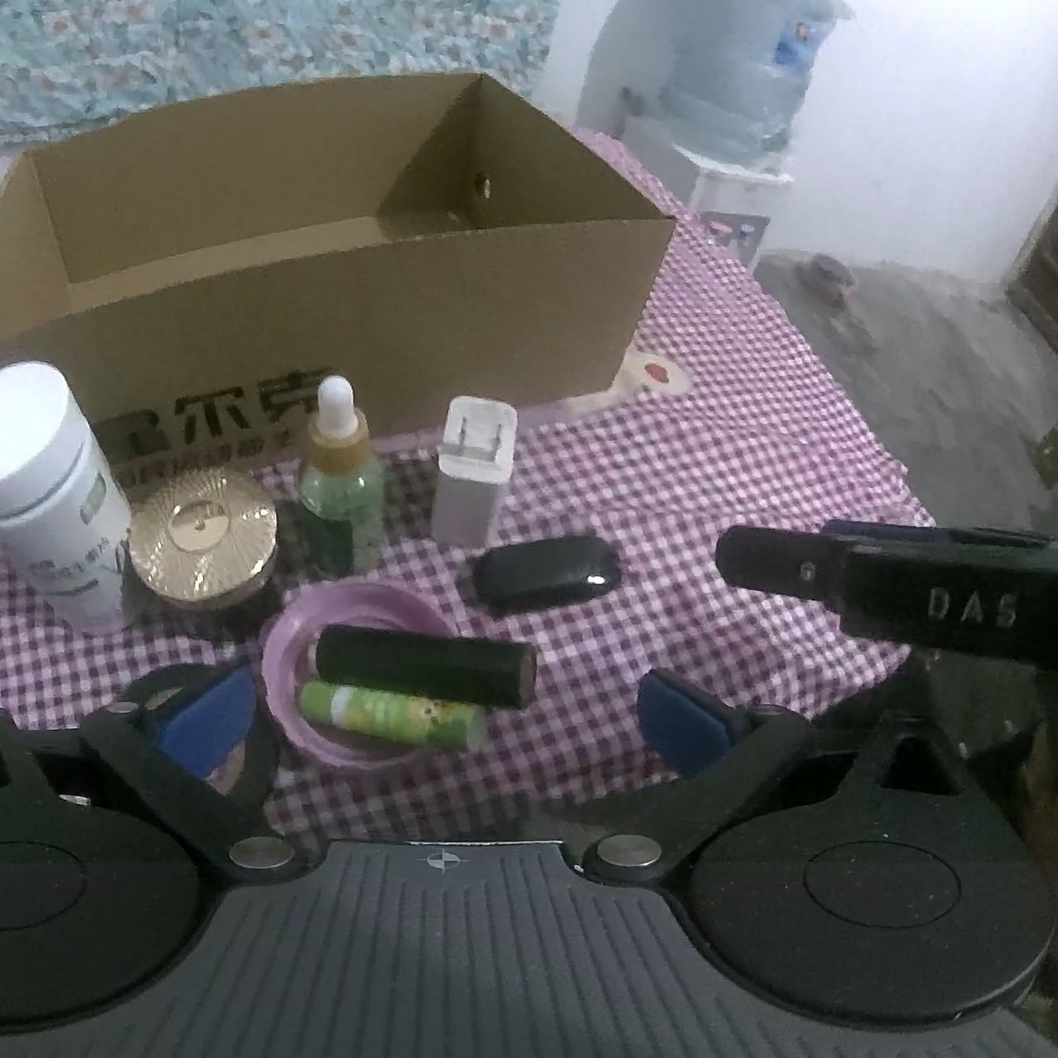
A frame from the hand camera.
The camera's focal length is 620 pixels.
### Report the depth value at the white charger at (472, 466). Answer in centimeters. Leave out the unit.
22.5

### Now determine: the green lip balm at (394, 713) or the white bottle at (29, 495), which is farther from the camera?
green lip balm

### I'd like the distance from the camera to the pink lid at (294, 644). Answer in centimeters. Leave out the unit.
21.0

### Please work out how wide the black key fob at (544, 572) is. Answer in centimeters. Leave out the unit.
2.8

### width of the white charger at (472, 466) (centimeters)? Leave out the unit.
2.6

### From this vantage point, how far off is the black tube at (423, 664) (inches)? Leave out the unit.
7.5

